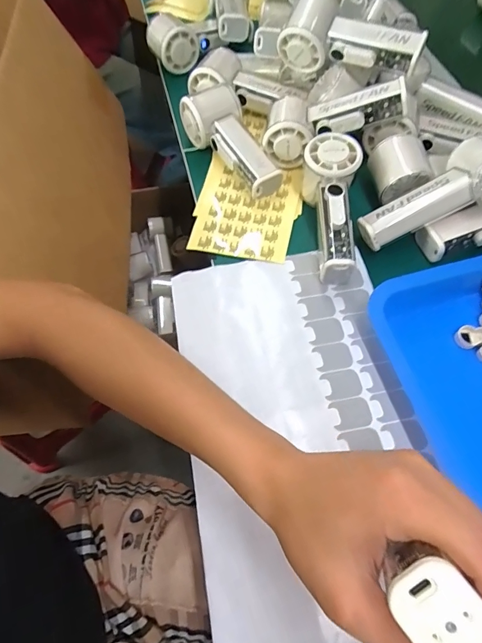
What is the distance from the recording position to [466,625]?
0.453 feet

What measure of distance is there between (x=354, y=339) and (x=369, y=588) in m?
0.222

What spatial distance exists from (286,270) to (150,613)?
353mm

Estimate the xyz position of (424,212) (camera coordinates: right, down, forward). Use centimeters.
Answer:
(17.6, -10.4, 37.1)

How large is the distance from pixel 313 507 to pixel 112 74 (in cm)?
107.0

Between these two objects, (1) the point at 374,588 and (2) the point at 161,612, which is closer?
(1) the point at 374,588

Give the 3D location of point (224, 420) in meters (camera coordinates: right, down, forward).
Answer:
(-0.010, 0.060, 0.235)

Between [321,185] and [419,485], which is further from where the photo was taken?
[321,185]

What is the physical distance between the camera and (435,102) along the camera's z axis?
1.529ft

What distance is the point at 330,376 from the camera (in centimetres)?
34.2

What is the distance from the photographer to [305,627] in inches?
10.64

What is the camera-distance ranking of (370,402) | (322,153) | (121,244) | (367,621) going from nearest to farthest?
(367,621) → (370,402) → (322,153) → (121,244)

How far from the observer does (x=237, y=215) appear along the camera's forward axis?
435 millimetres

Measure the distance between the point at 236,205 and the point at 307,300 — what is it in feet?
0.477

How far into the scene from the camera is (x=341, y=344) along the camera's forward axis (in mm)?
356

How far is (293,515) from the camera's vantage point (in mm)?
190

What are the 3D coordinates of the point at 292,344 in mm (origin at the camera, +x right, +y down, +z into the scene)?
(47, 21, 357)

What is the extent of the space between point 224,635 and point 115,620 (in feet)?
0.491

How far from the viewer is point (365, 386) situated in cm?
33.7

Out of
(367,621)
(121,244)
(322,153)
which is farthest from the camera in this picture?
(121,244)

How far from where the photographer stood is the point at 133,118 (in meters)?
1.028

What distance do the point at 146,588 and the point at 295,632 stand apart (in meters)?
0.166
